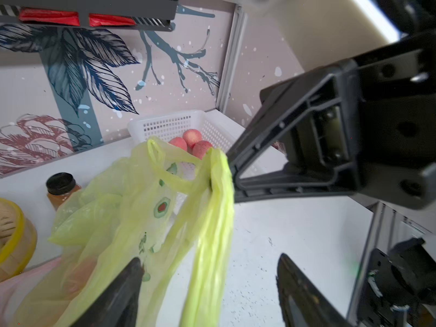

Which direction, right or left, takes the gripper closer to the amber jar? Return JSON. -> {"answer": "left"}
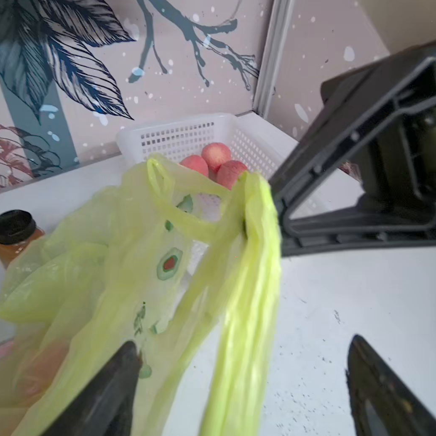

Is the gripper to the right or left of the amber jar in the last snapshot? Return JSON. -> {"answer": "right"}
